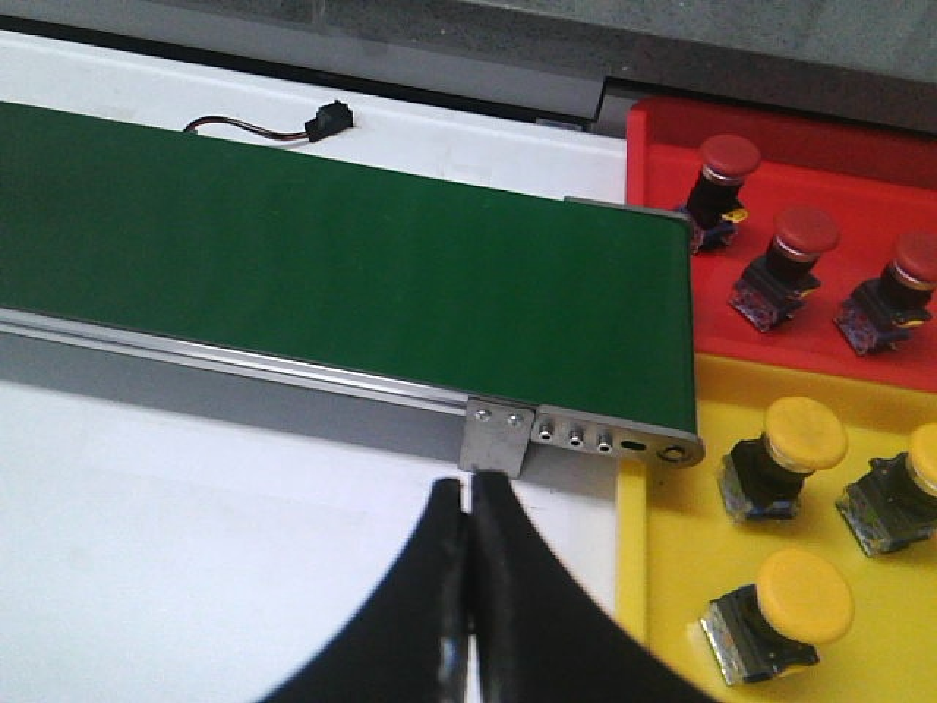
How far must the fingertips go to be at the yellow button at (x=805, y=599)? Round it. 0.23 m
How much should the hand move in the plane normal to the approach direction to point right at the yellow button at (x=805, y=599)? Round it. right 0.13 m; down 0.13 m
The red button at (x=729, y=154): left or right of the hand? right
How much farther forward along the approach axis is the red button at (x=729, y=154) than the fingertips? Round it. 0.38 m
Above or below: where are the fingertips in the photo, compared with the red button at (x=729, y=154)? below
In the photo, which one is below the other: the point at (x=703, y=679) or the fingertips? the point at (x=703, y=679)
